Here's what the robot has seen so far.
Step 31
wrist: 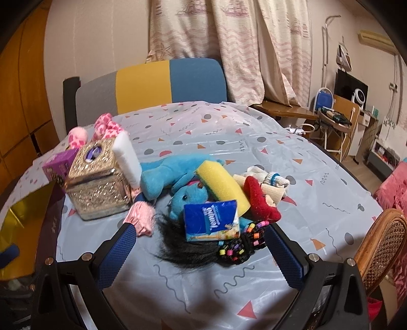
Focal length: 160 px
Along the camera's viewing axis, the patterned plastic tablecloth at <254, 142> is 19.1 inches out.
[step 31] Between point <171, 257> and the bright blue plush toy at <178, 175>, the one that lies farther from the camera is the bright blue plush toy at <178, 175>.
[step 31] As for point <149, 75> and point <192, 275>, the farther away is point <149, 75>.
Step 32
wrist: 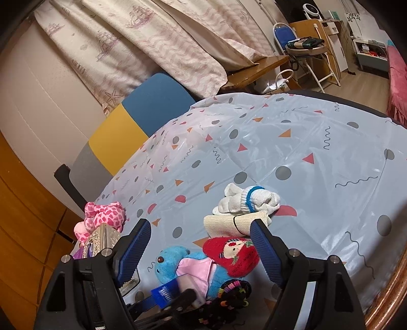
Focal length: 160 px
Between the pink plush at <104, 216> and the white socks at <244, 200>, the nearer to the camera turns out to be the white socks.
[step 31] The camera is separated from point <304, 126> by 38.0 inches.
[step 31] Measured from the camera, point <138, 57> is 35.7 inches away.
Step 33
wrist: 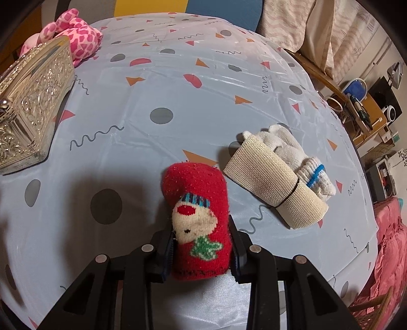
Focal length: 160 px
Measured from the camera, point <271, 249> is 5.1 inches away.
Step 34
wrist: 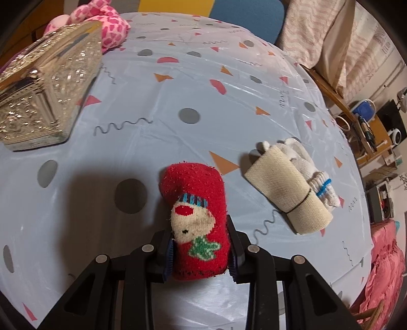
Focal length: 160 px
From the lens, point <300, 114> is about 10.2 inches away.
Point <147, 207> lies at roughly 4.9 inches from the camera.
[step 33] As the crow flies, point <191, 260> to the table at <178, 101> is 7.1 inches.
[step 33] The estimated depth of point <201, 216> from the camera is 3.6 inches.
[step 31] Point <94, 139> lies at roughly 13.1 inches from the camera.
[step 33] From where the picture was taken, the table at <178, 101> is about 7.2 inches away.
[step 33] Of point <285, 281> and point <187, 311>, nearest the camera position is point <285, 281>.
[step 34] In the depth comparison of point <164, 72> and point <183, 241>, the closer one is point <183, 241>.
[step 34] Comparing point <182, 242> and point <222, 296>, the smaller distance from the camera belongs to point <182, 242>.
